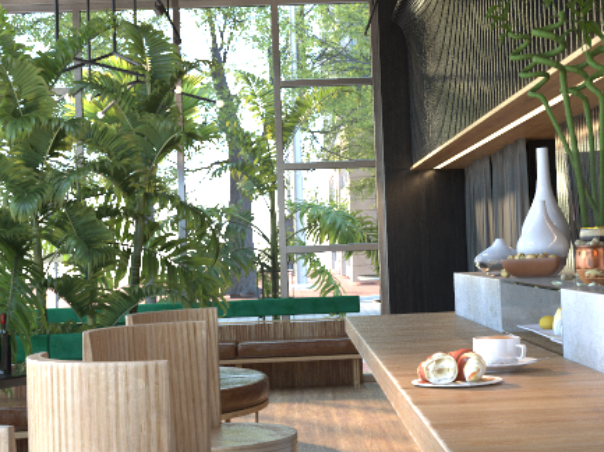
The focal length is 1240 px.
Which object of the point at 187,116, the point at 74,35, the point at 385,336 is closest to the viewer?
the point at 385,336

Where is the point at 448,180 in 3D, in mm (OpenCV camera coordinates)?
(1416, -440, 11916)

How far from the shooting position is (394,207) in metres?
11.9

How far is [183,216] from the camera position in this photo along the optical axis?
349 inches

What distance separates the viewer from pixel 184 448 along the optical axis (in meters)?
3.49

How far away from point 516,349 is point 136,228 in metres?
6.35

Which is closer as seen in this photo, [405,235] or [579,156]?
[579,156]

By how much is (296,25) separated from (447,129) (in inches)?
132

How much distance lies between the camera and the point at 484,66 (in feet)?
24.2

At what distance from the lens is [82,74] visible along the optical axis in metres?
12.1

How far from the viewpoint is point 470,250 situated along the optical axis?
11.4 metres

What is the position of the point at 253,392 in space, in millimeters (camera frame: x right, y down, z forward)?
(-306, 1055, 7912)

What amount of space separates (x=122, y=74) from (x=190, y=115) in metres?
0.78

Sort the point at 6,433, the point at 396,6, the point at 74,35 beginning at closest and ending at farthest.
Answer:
the point at 6,433
the point at 74,35
the point at 396,6

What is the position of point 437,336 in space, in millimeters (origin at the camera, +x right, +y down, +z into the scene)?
(378, 308, 3450)

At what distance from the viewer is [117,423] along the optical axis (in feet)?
7.44

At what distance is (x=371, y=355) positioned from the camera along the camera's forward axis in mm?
3057

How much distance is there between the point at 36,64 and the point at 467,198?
4.50 metres

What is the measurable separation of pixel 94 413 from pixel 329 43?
33.2 ft

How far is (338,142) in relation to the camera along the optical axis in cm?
1215

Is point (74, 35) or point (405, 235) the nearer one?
point (74, 35)

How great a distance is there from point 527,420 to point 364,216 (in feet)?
34.0
